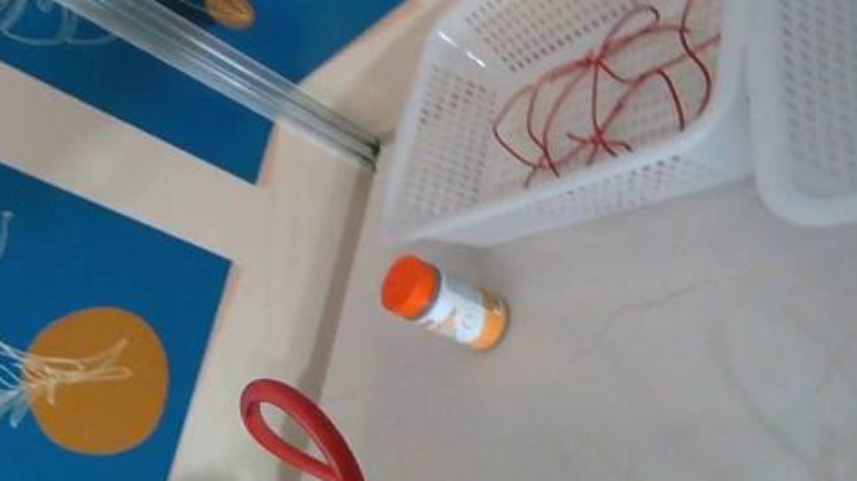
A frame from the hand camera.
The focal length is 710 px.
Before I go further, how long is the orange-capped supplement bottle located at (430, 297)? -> Roughly 0.116 m
